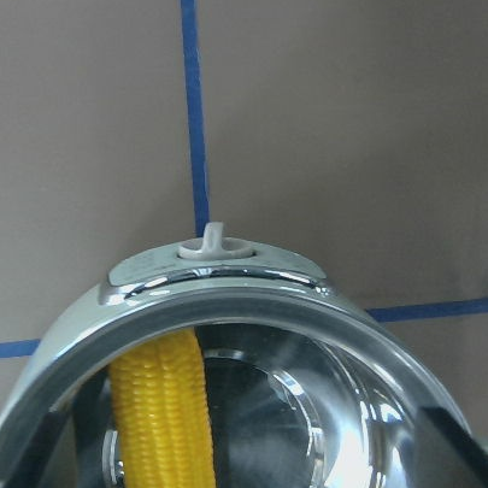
Question: gripper pushed 200 mm where it points... still short of the corn?
Answer: No

Question: If the jaws kept going straight ahead, would they pass within 30 mm of the corn?
Answer: No

